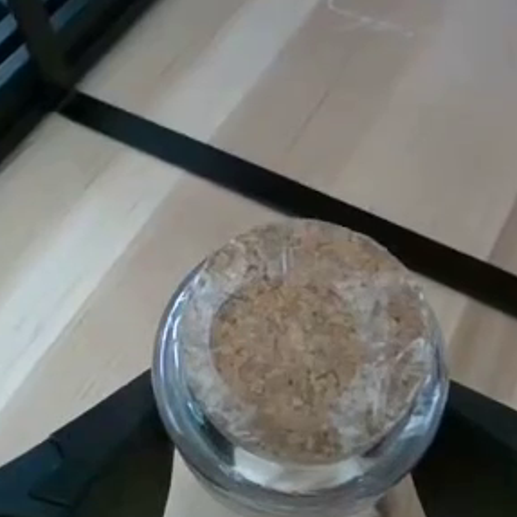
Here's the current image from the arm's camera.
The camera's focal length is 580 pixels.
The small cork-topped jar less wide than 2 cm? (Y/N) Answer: N
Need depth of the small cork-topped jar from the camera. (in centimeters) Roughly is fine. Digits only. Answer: 8
